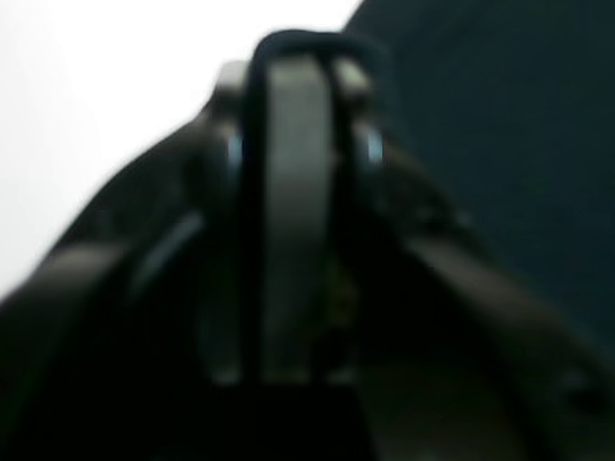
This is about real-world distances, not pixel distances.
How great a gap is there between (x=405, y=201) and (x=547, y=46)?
203 mm

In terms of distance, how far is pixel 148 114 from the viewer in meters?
0.22

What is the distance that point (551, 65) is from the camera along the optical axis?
270mm

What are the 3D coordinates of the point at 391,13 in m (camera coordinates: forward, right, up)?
(0.257, 0.029, 0.076)

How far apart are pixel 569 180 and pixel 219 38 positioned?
12.8 centimetres

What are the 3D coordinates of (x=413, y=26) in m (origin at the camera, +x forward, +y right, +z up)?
(0.259, 0.037, 0.071)

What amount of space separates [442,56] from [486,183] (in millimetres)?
47

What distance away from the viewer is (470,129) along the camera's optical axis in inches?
10.09

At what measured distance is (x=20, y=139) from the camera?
21.2cm

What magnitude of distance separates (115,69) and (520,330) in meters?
0.18

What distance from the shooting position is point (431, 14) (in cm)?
26.2

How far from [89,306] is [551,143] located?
0.723 feet

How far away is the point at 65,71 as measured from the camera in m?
0.22

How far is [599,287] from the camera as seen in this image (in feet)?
0.84

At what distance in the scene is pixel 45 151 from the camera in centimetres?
21.3

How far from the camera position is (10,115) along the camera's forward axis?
0.699 feet

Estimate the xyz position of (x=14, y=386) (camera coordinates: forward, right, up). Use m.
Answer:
(0.062, -0.024, -0.013)

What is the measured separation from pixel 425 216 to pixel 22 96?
163 mm
